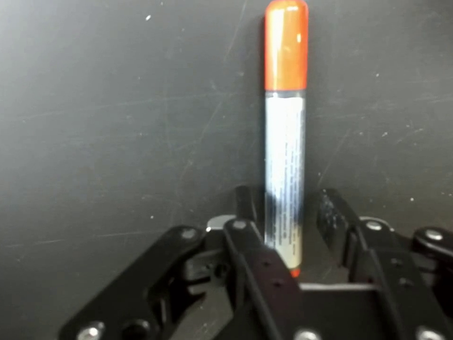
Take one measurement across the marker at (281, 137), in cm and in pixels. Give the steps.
Physical size ≈ 1.8 cm
Edge pixels: (264, 137), (304, 138)
Size in pixels = √((304 - 264)² + (138 - 137)²) = 40 px
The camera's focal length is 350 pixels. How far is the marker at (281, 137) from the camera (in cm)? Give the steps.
Depth = focal length · physical size / size in pixels = 350 · 1.8 / 40 = 15.8 cm
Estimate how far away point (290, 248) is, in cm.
17.2
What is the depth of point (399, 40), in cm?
16.1
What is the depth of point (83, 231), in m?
0.18
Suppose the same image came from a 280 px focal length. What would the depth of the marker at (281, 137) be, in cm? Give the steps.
Depth = focal length · physical size / size in pixels = 280 · 1.8 / 40 = 12.6 cm
